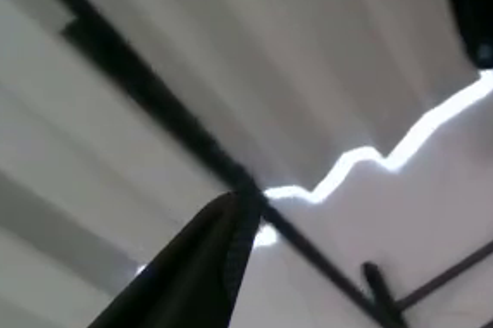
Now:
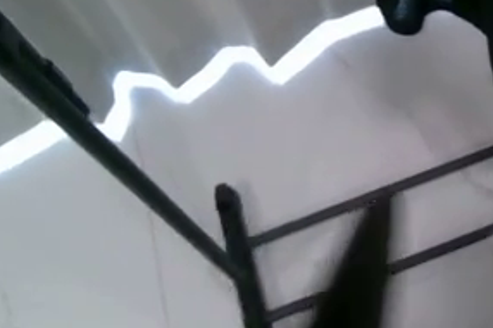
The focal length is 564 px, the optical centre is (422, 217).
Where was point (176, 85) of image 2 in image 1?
[310, 189]
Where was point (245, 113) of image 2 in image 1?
[372, 200]
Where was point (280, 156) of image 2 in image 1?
[409, 228]
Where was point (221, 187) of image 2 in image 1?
[366, 264]
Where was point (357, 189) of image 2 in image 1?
[482, 240]
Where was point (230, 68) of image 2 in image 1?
[352, 166]
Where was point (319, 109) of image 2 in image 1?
[434, 181]
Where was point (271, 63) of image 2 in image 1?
[386, 154]
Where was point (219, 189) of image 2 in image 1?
[365, 266]
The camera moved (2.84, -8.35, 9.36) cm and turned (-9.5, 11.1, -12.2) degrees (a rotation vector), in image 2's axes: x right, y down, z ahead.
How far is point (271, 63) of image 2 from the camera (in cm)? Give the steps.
In image 1: (386, 154)
Lens distortion: small
Without the rotation = (386, 154) rotated by (9.5, -11.1, 12.2) degrees = (297, 35)
Disparity in y = 35 − 63 = -28 px
Pixels from centre = 35 − 217 = -182 px
Depth = (focal length × move down − pixels from centre × move ahead) / disparity = (564 × (-8.35) − (-182) × 9.36) / (-28) = (-4709.4 − (-1703.52)) / (-28) = -3005.88 / (-28) = 107.4 cm
